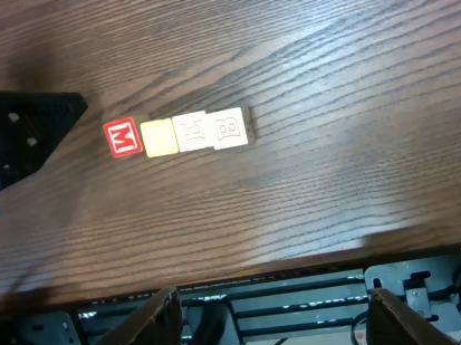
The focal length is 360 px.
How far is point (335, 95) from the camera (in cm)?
30.2
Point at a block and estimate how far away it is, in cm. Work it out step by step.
Pixel: (157, 130)
Edges: (156, 121), (162, 155)
Span in pixels = √((162 - 156)² + (155 - 121)²) = 35 px
Actual span ≈ 2.9 cm
Depth = focal length · actual span / span in pixels = 360 · 2.9 / 35 = 29.8 cm
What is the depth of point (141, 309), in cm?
7.9
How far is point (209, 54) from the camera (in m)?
0.314
